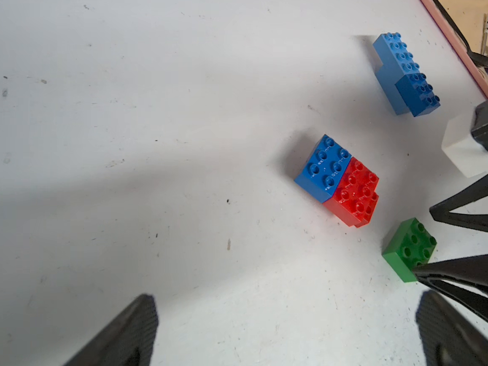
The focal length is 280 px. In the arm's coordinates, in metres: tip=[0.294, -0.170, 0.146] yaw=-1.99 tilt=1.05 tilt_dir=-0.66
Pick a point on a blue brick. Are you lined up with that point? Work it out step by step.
Blue brick: pixel (324, 168)
Going straight down, the gripper lands at: (213, 314)
Gap right in the picture ~ 0.078 m
Gap up in the picture ~ 0.105 m
Picture right, in the arm's axes = (cos(yaw), sin(yaw)) = (cos(-1.99), sin(-1.99)) = (-0.407, -0.913)
Picture up, in the arm's axes = (-sin(yaw), cos(yaw)) = (0.913, -0.407)
Move = gap right * picture right + gap up * picture up = 0.078 * (-0.407, -0.913) + 0.105 * (0.913, -0.407) = (0.064, -0.114) m
Target = tip + move = (0.294, -0.170) + (0.064, -0.114) = (0.358, -0.284) m
Distance to move = sqrt(0.064**2 + (-0.114)**2) = 0.131 m
Lined up (within 0.02 m)? 0.131 >= 0.02, so no
